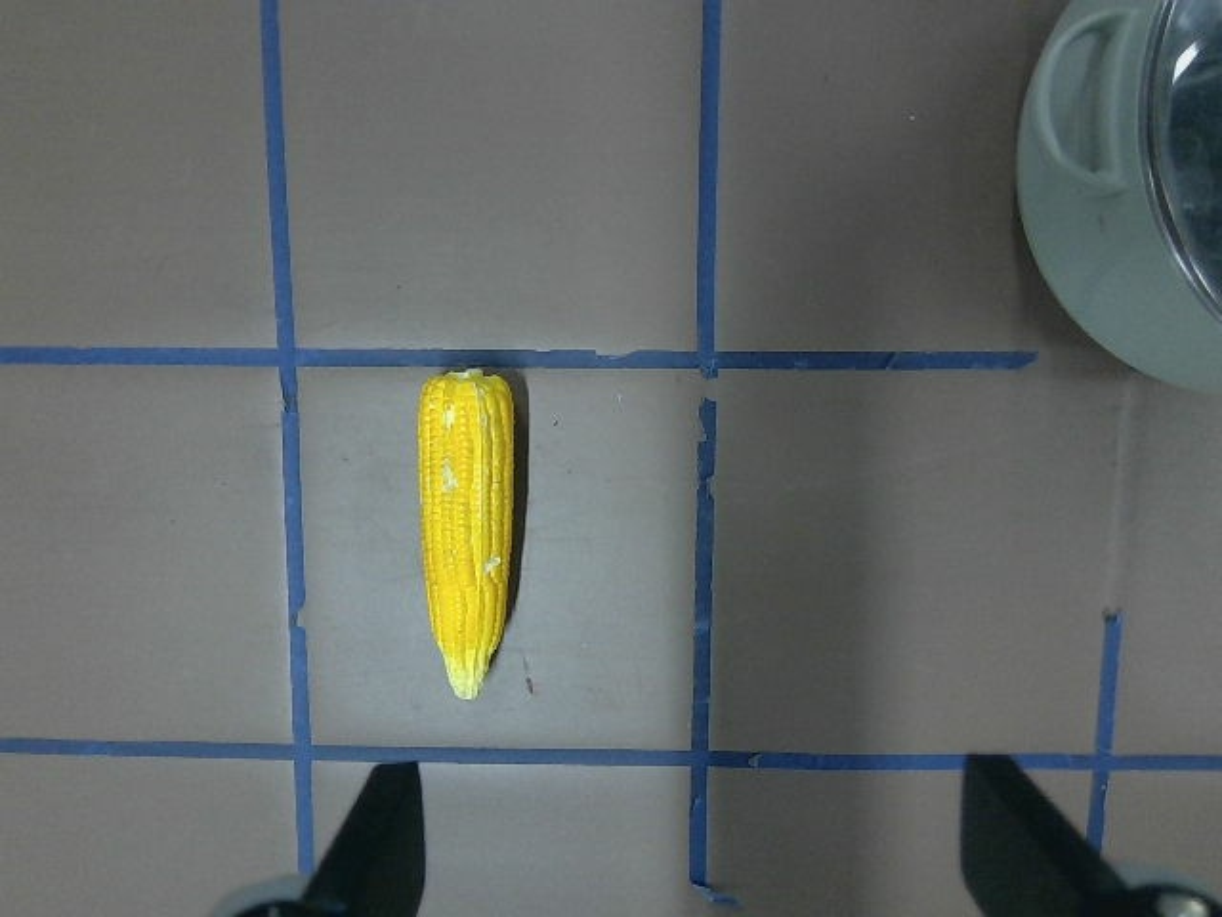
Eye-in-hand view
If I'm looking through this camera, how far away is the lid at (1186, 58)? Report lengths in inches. about 14.3 in
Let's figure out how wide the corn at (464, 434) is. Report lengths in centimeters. about 4.6 cm
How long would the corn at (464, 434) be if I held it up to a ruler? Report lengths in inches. about 7.2 in
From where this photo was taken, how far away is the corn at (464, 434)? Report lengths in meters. about 0.457 m
